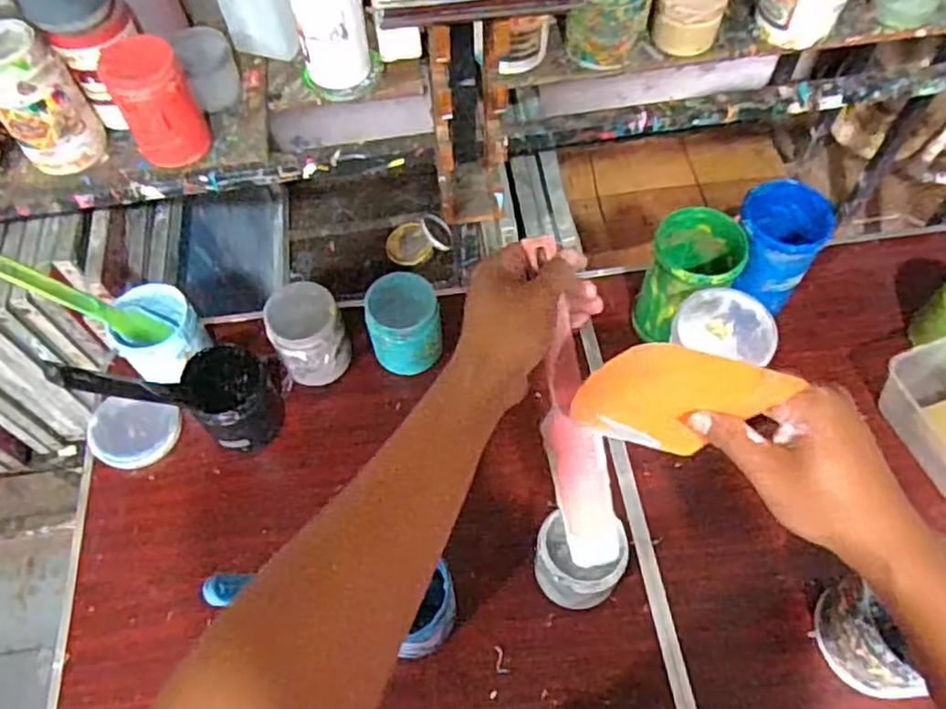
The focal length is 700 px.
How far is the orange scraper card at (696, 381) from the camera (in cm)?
41.7
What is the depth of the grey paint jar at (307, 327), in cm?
81.3
